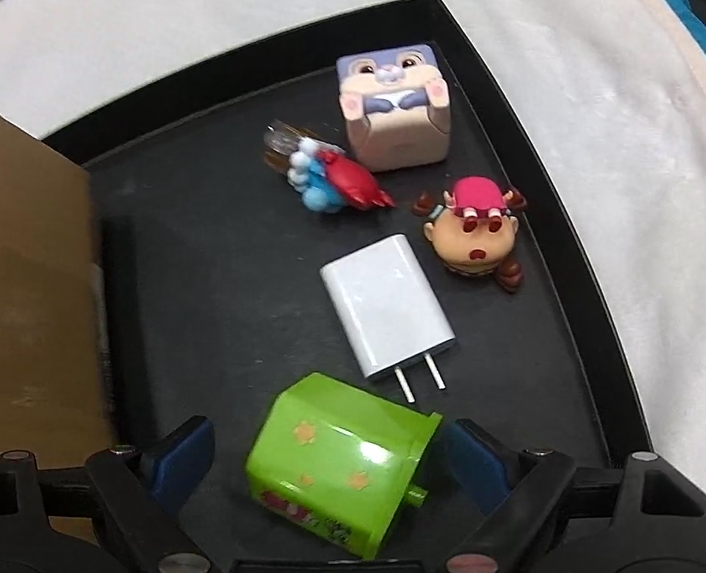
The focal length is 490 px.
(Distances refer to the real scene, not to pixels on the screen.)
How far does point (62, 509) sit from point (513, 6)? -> Roughly 32.1 centimeters.
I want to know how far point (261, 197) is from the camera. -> Roughly 22.9 centimeters.
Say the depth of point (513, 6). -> Roughly 25.5 centimeters.
